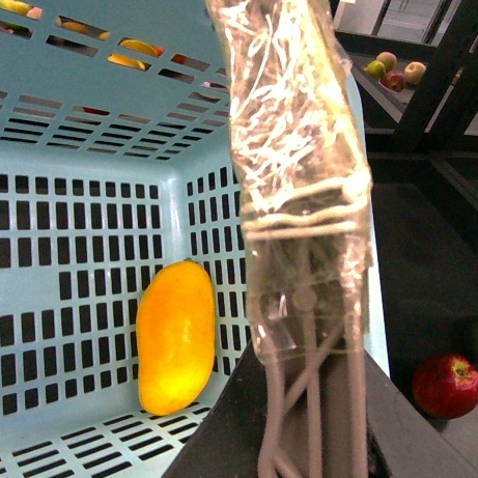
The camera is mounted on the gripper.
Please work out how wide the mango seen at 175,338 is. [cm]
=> Roughly 6.0 cm.
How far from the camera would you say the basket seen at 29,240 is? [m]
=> Around 0.302 m.
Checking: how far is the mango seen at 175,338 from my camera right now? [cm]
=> About 29.6 cm.
